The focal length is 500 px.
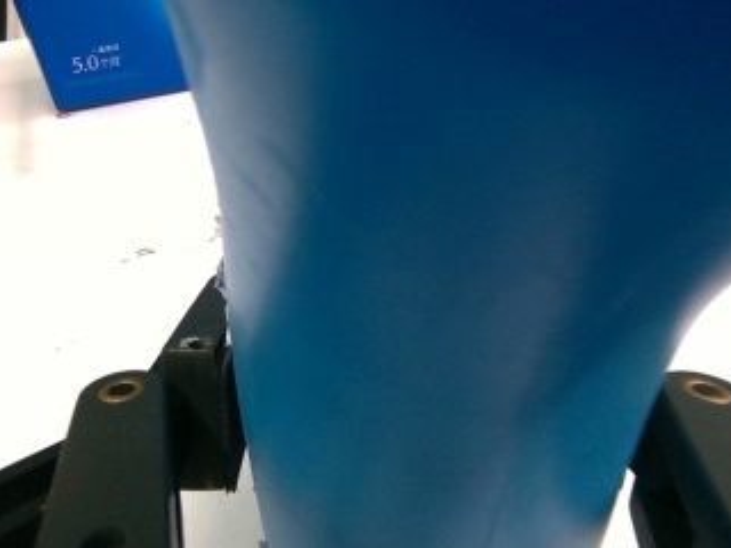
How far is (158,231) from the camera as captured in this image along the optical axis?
0.238 m

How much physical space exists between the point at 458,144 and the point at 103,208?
0.257 m

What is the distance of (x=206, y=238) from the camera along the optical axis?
235mm

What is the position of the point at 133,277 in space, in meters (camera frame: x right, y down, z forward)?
(-0.102, 0.001, 0.212)

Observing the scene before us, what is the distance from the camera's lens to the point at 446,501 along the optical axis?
0.067m

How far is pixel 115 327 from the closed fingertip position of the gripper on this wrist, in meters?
0.128

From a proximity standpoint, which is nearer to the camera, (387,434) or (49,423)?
(387,434)

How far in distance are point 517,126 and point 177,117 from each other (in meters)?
0.345

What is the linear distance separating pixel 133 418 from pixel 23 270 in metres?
0.192

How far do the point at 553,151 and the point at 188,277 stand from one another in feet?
0.644

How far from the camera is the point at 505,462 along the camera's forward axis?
0.207ft

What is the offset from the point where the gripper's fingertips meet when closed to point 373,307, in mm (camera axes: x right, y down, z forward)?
(-1, -3, -61)

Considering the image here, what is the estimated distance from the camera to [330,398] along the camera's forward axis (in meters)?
0.060

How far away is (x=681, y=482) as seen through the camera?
63mm

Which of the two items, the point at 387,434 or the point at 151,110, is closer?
the point at 387,434

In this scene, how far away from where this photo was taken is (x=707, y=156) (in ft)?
0.138

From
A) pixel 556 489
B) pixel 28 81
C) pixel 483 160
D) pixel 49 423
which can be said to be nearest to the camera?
pixel 483 160

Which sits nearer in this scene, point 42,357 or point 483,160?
point 483,160

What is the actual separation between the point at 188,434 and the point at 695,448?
2.80 inches

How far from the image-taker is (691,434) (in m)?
0.066

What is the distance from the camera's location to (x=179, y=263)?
8.68 inches

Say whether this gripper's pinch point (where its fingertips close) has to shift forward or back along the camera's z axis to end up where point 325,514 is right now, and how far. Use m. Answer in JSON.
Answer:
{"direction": "back", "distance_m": 0.041}

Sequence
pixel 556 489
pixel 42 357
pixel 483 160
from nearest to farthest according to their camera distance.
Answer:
pixel 483 160 < pixel 556 489 < pixel 42 357

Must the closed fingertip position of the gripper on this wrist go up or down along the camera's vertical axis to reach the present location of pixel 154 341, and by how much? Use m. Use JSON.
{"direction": "down", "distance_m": 0.019}

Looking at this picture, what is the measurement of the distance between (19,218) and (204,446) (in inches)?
9.02

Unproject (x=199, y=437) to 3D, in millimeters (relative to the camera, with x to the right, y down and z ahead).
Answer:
(-27, 27, 79)

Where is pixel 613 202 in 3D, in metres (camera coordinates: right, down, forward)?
(0.021, -0.006, 0.044)
